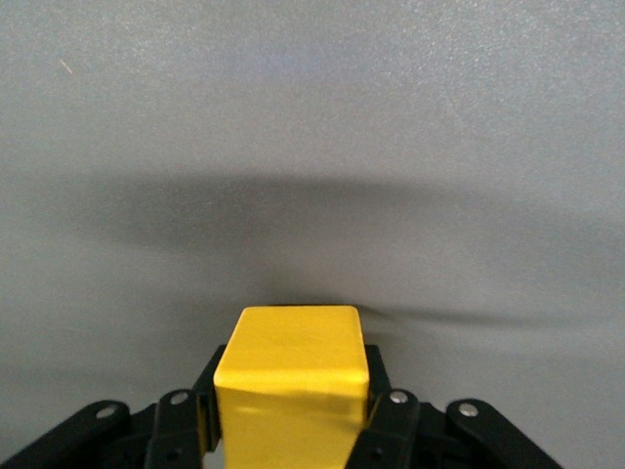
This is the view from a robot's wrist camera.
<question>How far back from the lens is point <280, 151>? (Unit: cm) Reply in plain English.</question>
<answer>Depth: 15.3 cm.</answer>
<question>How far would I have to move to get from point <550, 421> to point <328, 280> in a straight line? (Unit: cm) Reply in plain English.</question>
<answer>I get 11.9 cm.</answer>
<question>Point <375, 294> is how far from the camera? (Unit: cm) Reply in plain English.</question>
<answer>About 16.3 cm.</answer>
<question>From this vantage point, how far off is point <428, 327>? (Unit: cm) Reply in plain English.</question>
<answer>I'd say 16.4 cm.</answer>
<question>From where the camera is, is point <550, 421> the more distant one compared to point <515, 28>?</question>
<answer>Yes.</answer>
